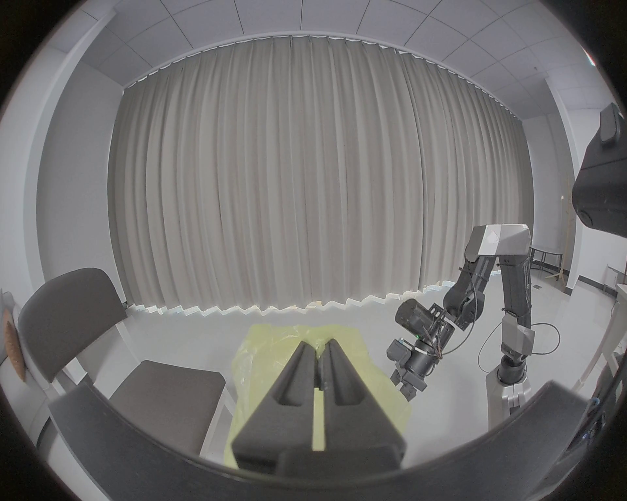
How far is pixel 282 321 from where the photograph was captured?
137.7 cm

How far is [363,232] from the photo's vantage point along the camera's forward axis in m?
1.431

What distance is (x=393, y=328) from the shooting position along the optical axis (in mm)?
1165

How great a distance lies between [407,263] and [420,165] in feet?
3.239

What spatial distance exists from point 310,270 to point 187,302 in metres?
1.322

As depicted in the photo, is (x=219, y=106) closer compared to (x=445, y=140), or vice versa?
(x=219, y=106)

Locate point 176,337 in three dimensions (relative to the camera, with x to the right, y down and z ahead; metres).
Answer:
(-1.142, 0.718, 1.059)

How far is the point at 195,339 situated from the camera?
3.538ft

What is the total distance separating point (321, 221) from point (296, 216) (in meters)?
0.215

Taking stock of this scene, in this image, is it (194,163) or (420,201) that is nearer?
(194,163)

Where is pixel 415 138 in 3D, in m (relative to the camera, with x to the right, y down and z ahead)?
(0.992, -1.112, 1.309)

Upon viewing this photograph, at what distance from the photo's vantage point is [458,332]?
96.1 centimetres

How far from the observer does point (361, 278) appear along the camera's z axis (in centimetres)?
152.7

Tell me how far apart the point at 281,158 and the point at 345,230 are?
0.819 m

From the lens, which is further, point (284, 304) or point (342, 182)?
point (284, 304)

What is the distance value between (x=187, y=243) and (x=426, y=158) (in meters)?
2.451

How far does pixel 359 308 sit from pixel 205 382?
54.11 inches

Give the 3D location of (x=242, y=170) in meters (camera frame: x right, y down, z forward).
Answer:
(-0.604, -0.685, 1.271)

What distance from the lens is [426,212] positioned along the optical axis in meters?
1.486

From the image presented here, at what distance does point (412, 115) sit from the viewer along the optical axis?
124.8cm

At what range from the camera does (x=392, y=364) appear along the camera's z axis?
835mm
